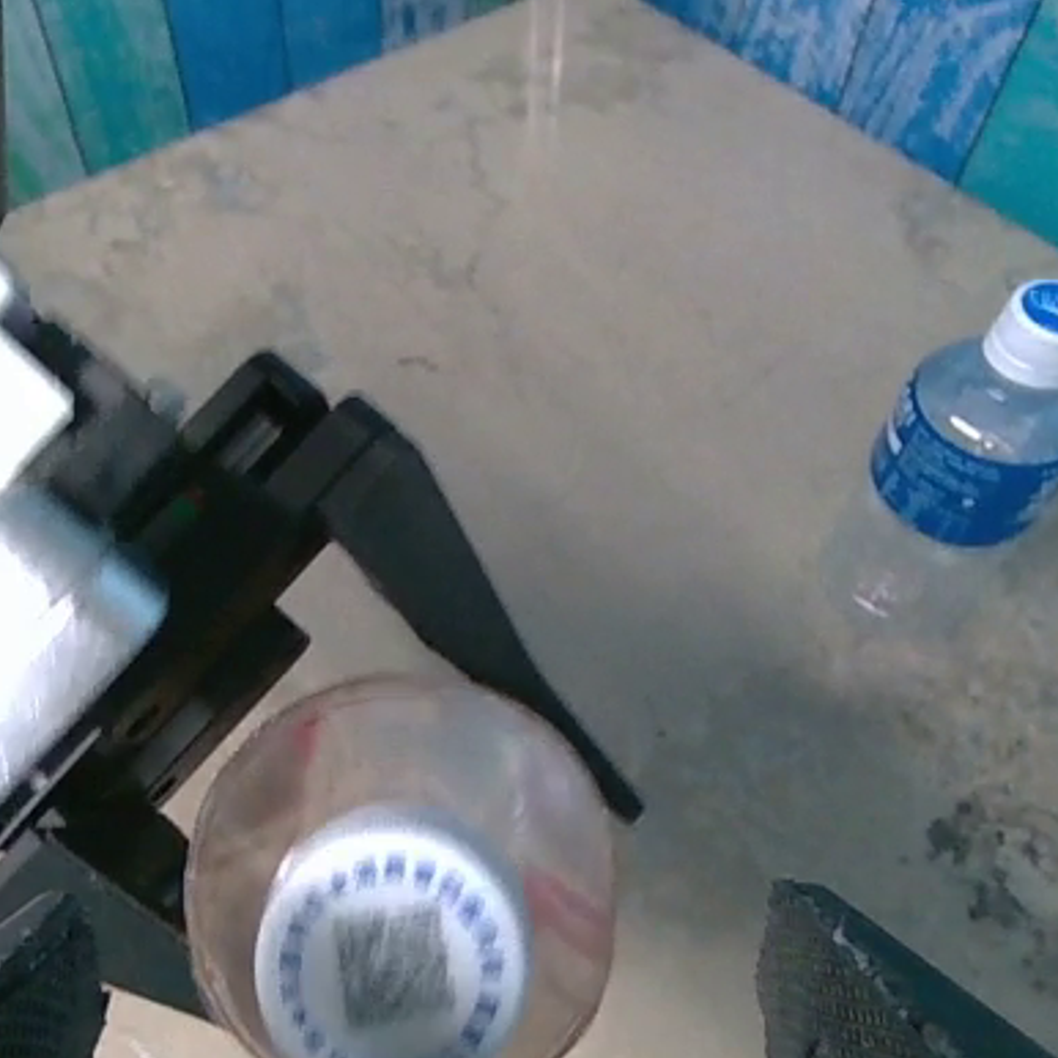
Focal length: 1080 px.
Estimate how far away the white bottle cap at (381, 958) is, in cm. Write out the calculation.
Physical span ~ 2.9 cm
Endpoints: (256, 946), (526, 973)
Span in the image = sqrt((526 - 256)**2 + (973 - 946)**2) = 271 px
Distance from the camera = focal length * physical span / span in the image = 1080 * 2.9 / 271 = 11.6 cm
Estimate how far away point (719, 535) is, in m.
0.490
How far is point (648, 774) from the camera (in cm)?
42.5
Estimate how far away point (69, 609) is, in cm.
11.6
